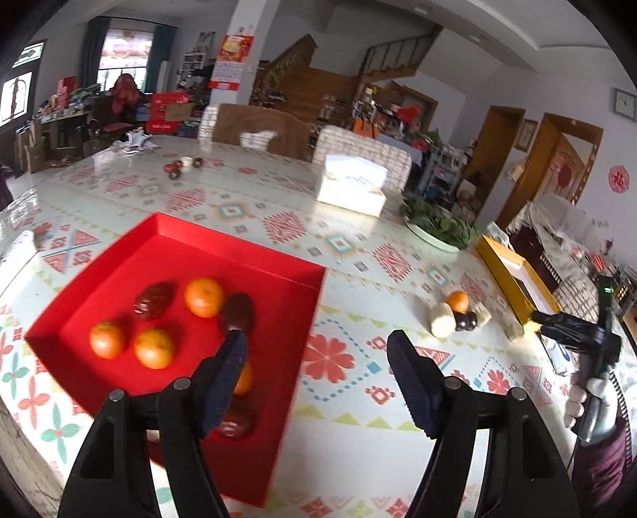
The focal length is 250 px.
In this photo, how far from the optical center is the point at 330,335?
0.244 meters

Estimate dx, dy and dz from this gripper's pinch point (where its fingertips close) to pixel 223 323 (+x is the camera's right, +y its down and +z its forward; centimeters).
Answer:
(-7.7, 1.0, 5.8)

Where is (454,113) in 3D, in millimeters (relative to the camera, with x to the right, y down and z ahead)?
(2704, -3064, 3551)

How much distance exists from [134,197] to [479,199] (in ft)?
12.620

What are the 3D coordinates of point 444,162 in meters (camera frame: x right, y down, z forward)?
(2.089, -1.741, 3.366)

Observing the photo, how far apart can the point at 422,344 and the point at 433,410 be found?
0.227 m

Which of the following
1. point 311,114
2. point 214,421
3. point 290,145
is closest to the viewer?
point 214,421

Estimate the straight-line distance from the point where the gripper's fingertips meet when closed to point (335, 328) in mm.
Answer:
128

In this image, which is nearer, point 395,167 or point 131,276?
point 131,276

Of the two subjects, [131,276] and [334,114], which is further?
[334,114]

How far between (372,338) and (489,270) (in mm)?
461

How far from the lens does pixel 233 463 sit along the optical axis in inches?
4.84

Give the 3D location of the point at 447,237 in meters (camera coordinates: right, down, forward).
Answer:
(0.287, -0.070, 0.485)

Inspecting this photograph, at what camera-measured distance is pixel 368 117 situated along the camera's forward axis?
240.3 centimetres

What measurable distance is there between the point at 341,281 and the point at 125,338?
256mm

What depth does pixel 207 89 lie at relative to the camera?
1961mm

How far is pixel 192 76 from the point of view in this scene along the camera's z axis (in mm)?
1894

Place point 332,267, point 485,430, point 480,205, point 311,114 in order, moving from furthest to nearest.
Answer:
point 311,114
point 480,205
point 332,267
point 485,430

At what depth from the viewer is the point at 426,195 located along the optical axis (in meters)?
3.707

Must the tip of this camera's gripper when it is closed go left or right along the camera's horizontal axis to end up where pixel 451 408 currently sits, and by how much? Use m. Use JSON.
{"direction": "right", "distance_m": 0.041}

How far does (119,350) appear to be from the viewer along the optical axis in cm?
14.3

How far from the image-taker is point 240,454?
0.428 ft

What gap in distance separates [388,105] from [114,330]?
3611 mm

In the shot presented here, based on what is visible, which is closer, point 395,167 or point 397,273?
point 397,273

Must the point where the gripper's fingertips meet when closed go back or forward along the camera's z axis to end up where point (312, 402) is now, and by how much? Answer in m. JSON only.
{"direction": "forward", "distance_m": 0.053}

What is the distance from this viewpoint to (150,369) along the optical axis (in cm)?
15.4

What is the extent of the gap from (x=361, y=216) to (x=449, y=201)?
3692 millimetres
